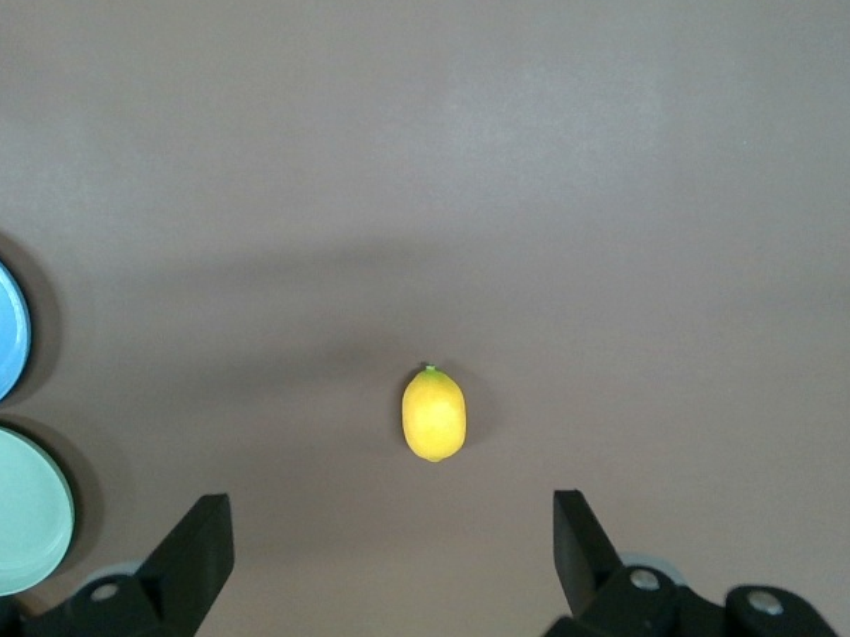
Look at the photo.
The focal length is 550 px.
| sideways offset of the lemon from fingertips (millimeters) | right: 18 |
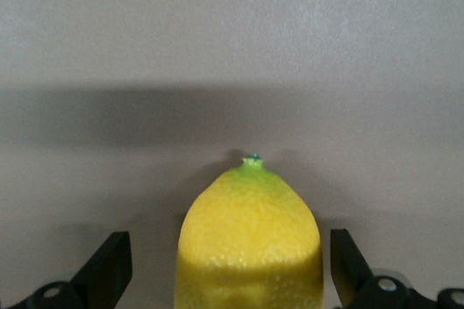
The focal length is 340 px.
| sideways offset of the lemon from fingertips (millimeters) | right: 9 |
